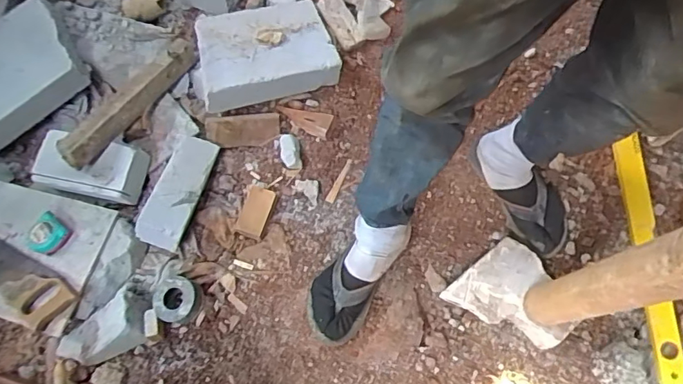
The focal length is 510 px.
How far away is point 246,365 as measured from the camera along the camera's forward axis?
0.92 metres

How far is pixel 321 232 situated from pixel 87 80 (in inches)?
21.93

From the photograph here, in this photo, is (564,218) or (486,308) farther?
(564,218)

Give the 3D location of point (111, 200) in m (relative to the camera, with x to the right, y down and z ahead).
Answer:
(-0.441, 0.017, 0.981)

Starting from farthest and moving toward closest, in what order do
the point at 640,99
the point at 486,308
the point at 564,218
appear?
the point at 564,218 > the point at 486,308 > the point at 640,99

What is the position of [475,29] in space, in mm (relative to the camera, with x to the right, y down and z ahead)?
(138, -168, 529)

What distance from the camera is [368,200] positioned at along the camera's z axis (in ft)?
2.57

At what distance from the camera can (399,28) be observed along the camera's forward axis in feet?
3.84

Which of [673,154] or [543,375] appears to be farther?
[673,154]

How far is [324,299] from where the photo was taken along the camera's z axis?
928 millimetres

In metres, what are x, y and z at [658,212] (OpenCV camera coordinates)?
(0.650, 0.043, 1.051)

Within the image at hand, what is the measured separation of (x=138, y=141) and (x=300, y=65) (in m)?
0.36

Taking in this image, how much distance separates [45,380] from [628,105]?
3.300 ft

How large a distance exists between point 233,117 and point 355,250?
38.5cm

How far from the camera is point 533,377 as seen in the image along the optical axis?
0.94m

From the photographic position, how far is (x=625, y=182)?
104.3 centimetres

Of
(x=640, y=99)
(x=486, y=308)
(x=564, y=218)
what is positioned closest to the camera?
(x=640, y=99)

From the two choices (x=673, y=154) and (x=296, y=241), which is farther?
(x=673, y=154)

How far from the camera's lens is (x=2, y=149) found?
99.5cm

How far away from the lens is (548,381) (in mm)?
932

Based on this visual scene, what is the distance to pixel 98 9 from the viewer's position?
110.0cm

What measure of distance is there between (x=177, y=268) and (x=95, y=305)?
14.9cm

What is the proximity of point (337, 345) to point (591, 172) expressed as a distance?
2.056 feet
